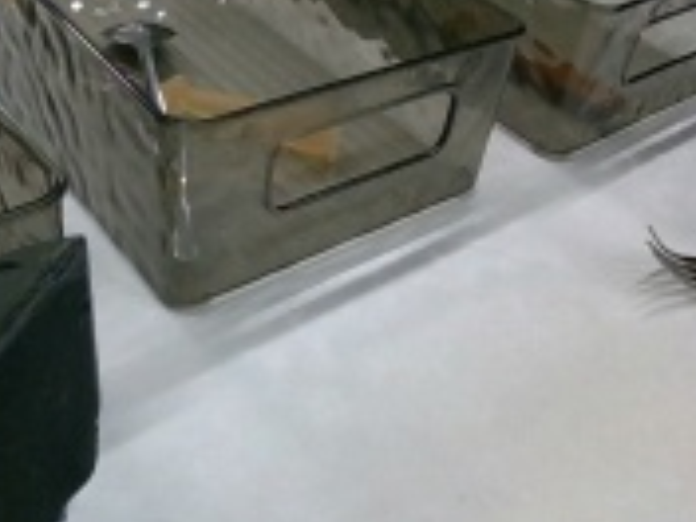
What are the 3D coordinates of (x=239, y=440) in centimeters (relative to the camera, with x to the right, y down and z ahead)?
(-3.2, 5.3, 25.7)

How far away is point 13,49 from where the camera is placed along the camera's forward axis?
32.9 cm

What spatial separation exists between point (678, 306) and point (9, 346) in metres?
0.30

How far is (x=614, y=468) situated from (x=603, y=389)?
0.104ft

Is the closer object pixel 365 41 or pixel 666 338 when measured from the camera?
pixel 666 338

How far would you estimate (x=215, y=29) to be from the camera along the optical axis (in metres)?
0.44

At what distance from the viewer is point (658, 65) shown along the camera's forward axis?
404 millimetres

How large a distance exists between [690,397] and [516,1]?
18.4 centimetres

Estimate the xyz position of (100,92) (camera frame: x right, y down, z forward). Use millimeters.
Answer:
(-80, -54, 273)

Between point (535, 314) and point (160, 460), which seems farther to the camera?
point (535, 314)

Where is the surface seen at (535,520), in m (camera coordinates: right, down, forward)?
(0.054, 0.074, 0.251)

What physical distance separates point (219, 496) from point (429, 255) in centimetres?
13.1

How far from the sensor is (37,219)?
210 millimetres

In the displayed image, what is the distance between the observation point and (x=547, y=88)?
379 mm

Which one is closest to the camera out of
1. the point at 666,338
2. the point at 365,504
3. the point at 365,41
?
the point at 365,504

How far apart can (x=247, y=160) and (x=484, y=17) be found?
125 mm

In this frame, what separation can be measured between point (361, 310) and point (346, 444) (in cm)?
5.9

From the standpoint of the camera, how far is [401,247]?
334mm

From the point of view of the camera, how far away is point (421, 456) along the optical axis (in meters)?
0.26

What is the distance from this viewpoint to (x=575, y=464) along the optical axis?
26.7 cm

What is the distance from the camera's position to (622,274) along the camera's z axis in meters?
0.34

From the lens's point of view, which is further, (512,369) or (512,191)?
(512,191)

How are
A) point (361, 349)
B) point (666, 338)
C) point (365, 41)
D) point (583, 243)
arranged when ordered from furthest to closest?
point (365, 41), point (583, 243), point (666, 338), point (361, 349)
